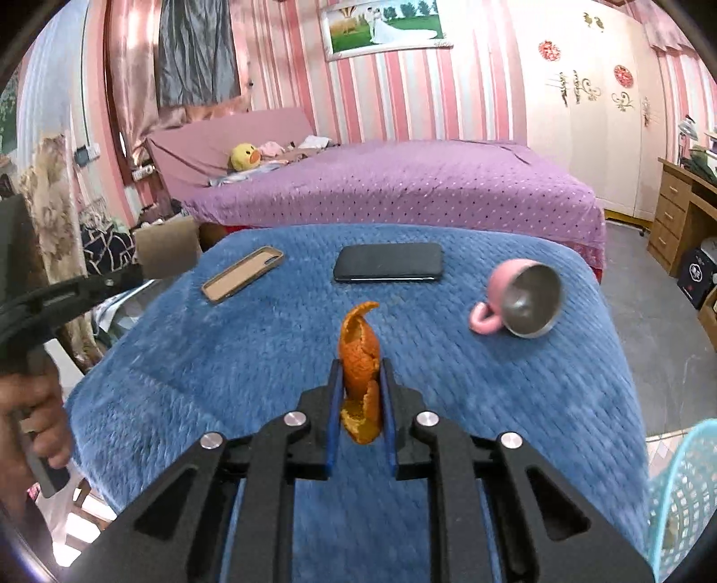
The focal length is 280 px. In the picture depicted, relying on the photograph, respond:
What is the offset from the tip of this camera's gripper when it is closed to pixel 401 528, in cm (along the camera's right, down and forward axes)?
(2.7, 12.1, 0.6)

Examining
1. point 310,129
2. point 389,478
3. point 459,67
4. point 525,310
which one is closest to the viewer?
point 389,478

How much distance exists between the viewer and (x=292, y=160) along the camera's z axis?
1.885 m

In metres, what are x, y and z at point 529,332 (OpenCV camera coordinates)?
(0.175, 0.038, 0.243)

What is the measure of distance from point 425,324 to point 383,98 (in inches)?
111.72

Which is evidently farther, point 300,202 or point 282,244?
point 300,202

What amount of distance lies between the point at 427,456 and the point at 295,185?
1.223 meters

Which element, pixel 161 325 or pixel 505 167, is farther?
pixel 505 167

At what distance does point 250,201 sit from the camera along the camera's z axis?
118.2 centimetres

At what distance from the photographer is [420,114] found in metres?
2.279

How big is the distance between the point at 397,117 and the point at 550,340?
2.828 meters

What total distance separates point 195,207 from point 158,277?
142.9cm

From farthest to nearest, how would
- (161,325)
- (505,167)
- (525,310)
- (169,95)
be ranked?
(169,95)
(505,167)
(161,325)
(525,310)

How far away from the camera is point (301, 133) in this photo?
8.268 feet

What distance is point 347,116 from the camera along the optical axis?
2.515 m

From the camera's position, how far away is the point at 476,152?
1.349 m

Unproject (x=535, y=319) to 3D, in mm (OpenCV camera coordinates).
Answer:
(187, 26, 250)

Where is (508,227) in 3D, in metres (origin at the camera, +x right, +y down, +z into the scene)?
(0.525, -0.236, 0.851)

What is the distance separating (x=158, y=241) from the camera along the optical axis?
17.5 cm

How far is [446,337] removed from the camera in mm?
274

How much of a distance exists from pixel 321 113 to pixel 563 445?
10.687 feet

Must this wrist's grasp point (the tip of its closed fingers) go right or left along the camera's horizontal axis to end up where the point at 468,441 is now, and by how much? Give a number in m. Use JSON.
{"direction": "right", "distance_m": 0.028}

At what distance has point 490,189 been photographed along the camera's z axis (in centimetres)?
81.9

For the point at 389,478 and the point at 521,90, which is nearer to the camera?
the point at 389,478

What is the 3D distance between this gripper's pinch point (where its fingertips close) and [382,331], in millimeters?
170

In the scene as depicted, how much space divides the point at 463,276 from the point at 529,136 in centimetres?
208.8

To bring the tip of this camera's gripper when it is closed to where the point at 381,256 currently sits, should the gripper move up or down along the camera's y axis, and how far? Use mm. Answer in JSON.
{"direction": "up", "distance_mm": 91}
